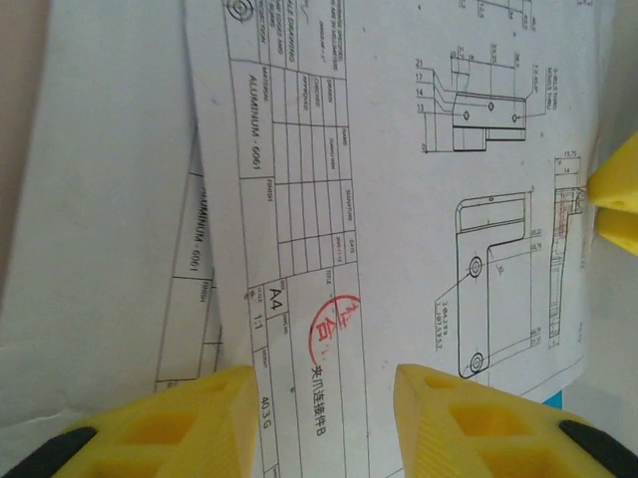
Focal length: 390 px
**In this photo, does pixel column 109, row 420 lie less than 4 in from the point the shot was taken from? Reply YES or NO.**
YES

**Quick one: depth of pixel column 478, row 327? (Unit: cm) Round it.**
15

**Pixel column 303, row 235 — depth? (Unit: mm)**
107

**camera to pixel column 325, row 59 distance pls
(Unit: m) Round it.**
0.11

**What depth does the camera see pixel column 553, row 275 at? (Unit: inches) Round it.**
7

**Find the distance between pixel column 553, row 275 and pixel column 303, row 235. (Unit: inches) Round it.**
5

